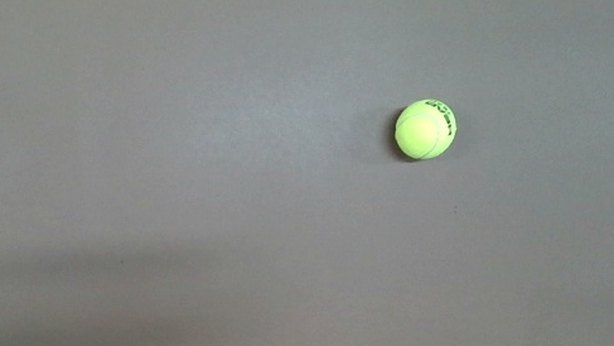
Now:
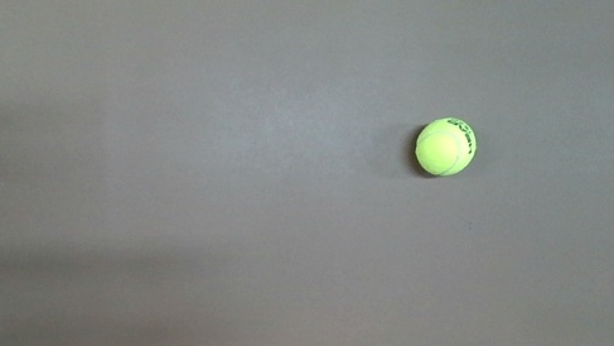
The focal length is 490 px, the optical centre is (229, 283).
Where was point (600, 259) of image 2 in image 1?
[590, 237]
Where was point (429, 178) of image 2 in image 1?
[410, 162]
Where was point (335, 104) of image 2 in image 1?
[311, 91]
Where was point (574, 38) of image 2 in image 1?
[553, 11]
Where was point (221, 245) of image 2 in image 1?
[201, 240]
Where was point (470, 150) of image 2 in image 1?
[450, 132]
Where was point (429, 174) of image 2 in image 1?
[409, 158]
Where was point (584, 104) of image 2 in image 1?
[566, 79]
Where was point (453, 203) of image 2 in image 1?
[436, 187]
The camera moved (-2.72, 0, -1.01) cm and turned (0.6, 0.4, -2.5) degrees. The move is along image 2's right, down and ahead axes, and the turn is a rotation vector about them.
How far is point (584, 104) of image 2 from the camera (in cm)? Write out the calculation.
In image 1: (566, 79)
Lens distortion: small
With the camera's turn undone = (566, 79) rotated by (-0.6, -0.4, 2.5) degrees = (568, 101)
Disparity in x = 568 - 584 = -16 px
Pixels from centre = 568 - 229 = 339 px
Depth = (focal length * move right - pixels from centre * move ahead) / disparity = (490 * (-2.72) - 339 * (-1.01)) / (-16) = (-1332.8 - (-342.39)) / (-16) = -990.41 / (-16) = 61.9 cm
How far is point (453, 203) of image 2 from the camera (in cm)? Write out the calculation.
In image 1: (436, 187)
Lens distortion: small
With the camera's turn undone = (436, 187) rotated by (-0.6, -0.4, 2.5) degrees = (435, 202)
Disparity in x = 435 - 453 = -18 px
Pixels from centre = 435 - 229 = 206 px
Depth = (focal length * move right - pixels from centre * move ahead) / disparity = (490 * (-2.72) - 206 * (-1.01)) / (-18) = (-1332.8 - (-208.06)) / (-18) = -1124.74 / (-18) = 62.5 cm
